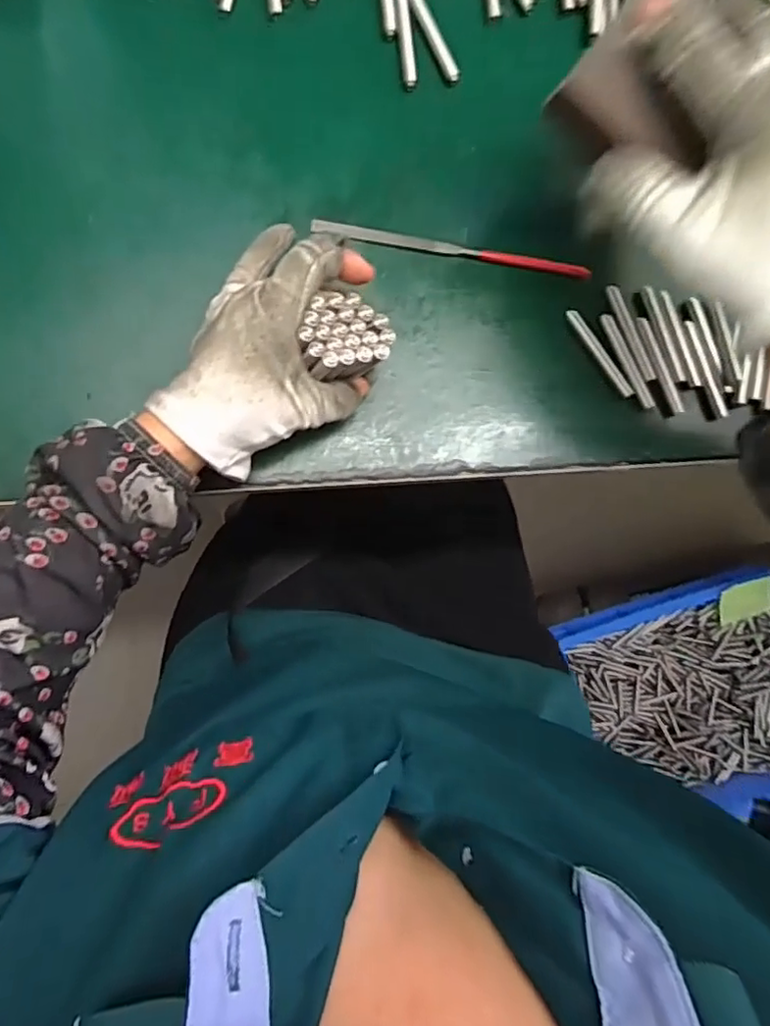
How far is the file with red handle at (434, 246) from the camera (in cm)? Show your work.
Endpoints: (310, 226), (591, 275)
Real size ≈ 16.3 cm
Size in the image = √((591 - 310)² + (275 - 226)²) = 285 px
Focal length ≈ 610 px
Distance = focal length × real size / size in the image = 610 × 16.3 / 285 = 34.9 cm
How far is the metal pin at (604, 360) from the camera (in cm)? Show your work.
Endpoints: (567, 310), (630, 398)
Real size ≈ 6.1 cm
Size in the image = √((630 - 567)² + (398 - 310)²) = 108 px
Distance = focal length × real size / size in the image = 610 × 6.1 / 108 = 34.5 cm
